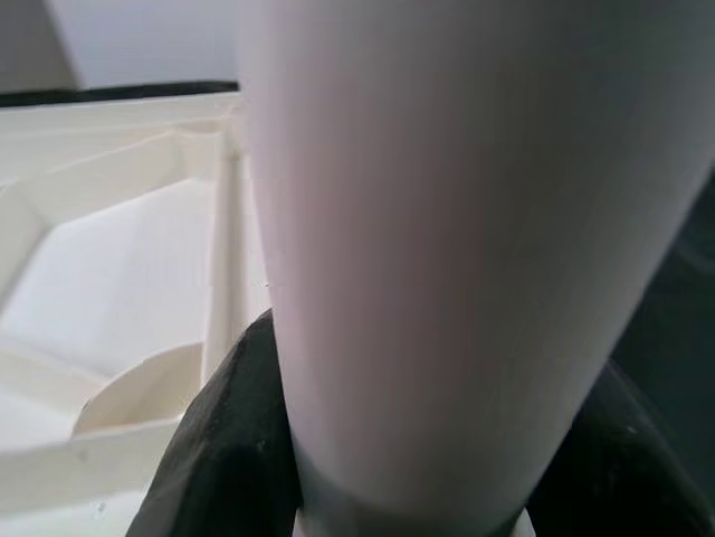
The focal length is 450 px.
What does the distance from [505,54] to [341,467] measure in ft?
0.161

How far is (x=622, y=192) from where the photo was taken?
0.044 meters

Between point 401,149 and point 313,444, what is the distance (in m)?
0.038

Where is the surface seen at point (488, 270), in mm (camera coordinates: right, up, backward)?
(14, -1, -47)

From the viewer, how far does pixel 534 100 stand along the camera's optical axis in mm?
40

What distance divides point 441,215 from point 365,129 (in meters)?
0.011

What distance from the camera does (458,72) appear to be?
0.039 m

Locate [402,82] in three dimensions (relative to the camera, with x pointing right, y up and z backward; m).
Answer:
(0.004, 0.016, -0.040)

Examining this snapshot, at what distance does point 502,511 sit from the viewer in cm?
5.9

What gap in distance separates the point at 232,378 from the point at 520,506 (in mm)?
43

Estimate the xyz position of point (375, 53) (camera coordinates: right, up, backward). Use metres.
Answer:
(0.002, 0.019, -0.040)

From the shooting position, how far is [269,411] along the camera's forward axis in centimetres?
5.9

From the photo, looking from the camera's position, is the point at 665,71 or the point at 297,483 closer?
the point at 665,71

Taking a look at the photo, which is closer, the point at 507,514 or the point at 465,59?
the point at 465,59

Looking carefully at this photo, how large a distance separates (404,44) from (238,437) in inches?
1.88

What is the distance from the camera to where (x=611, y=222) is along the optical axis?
45 mm

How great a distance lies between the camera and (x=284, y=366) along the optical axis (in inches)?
2.32

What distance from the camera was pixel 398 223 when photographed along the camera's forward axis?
46 mm

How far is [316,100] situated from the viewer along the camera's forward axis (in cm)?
4.4

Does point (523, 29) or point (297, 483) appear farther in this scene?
point (297, 483)
